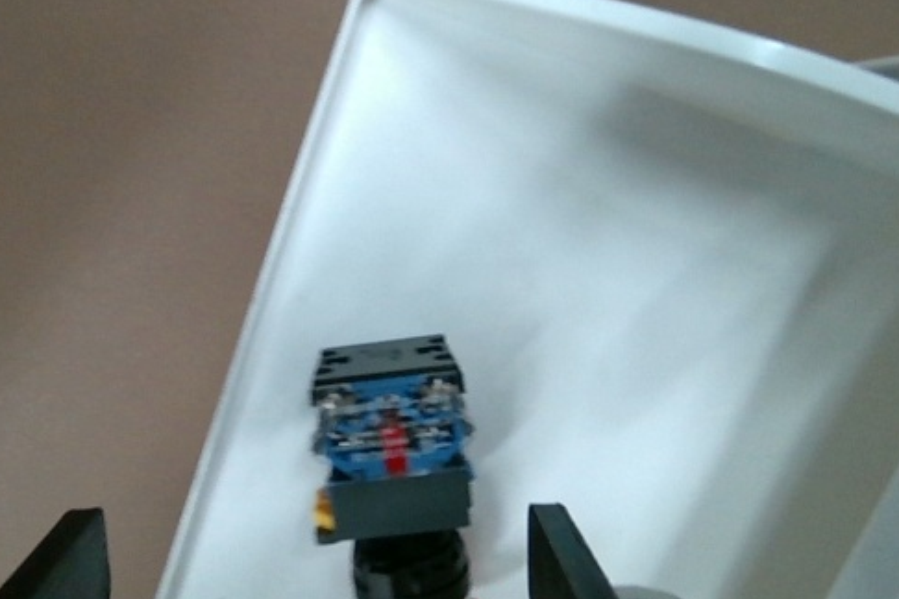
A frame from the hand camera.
<question>In gripper-forward terms, how far away is the drawer at pixel (639, 276) from the tips?
A: 84 millimeters
B: 60 millimeters</question>
<answer>B: 60 millimeters</answer>
<question>What left-right shift would put the TCP in line with the drawer at pixel (639, 276)?
A: 95 millimeters left
B: 95 millimeters right</question>
<answer>B: 95 millimeters right</answer>
<question>To aim straight at the drawer at pixel (639, 276), how far up or down in the gripper's frame should the gripper travel?
A: 47 millimeters up
B: 47 millimeters down</question>
<answer>A: 47 millimeters up</answer>
